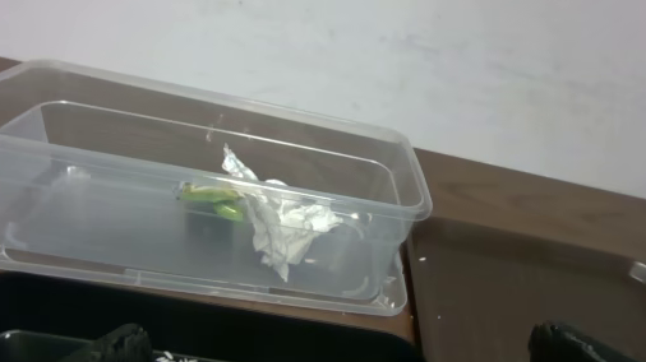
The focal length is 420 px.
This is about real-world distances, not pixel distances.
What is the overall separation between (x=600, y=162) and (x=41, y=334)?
699 millimetres

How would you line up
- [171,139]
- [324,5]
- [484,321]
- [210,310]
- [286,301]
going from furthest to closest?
[324,5], [171,139], [484,321], [286,301], [210,310]

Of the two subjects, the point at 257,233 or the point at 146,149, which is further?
the point at 146,149

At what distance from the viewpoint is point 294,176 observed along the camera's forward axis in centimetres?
39.8

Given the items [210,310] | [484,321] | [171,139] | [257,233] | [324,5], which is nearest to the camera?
[210,310]

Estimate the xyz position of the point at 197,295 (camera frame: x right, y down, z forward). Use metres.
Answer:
(-0.092, 0.084, 0.306)

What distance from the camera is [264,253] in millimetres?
301

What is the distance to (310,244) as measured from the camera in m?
0.295

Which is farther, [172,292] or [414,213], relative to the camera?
[172,292]

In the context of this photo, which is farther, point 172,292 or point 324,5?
point 324,5

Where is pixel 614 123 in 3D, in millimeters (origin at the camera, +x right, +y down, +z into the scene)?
(418, -83, 577)

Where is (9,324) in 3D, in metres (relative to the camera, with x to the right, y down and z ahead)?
(-0.189, 0.087, 0.251)

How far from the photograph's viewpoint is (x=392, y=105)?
590 mm

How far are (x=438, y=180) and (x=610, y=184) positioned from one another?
303 mm

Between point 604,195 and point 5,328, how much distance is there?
0.722 m

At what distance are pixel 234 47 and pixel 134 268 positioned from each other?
0.357 meters

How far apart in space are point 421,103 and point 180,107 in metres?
0.343

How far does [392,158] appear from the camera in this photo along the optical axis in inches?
14.65

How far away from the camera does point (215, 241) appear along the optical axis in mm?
295

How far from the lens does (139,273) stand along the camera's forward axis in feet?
1.013

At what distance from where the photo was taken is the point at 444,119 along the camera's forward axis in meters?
0.594

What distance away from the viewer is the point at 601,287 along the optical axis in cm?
40.7

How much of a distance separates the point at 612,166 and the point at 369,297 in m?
0.500
